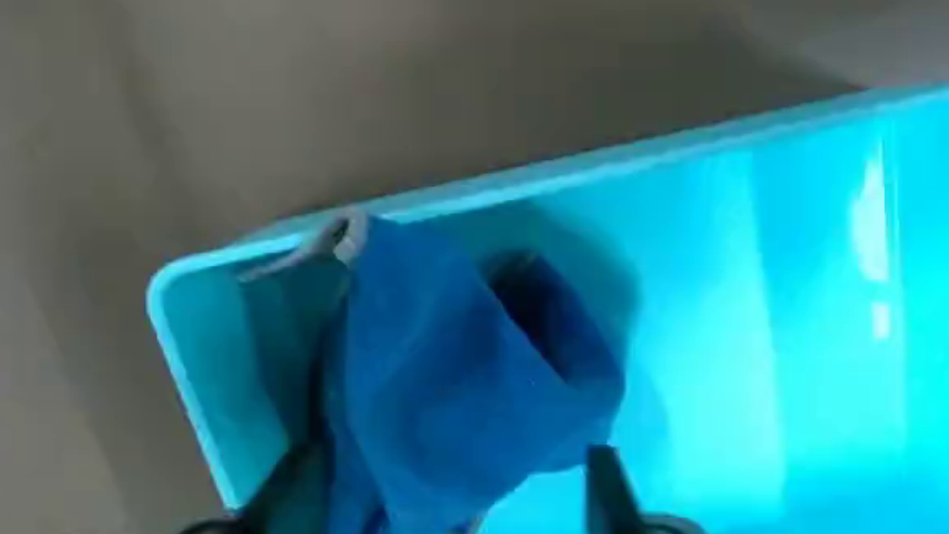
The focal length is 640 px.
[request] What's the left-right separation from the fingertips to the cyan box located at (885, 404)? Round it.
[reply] right by 21 cm
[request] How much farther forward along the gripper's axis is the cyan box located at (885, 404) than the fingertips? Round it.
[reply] 18 cm
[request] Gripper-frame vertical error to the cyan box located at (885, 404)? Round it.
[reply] down by 5 cm
